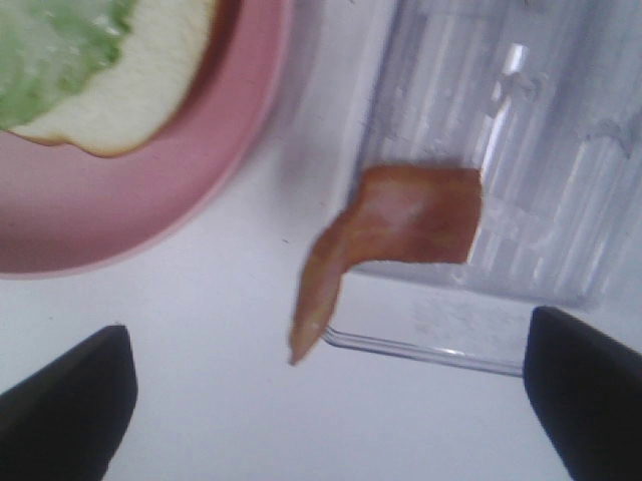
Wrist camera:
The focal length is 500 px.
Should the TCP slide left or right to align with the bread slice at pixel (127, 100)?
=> Looks like left.
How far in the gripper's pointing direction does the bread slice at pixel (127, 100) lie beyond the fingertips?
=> It's 8.3 cm.
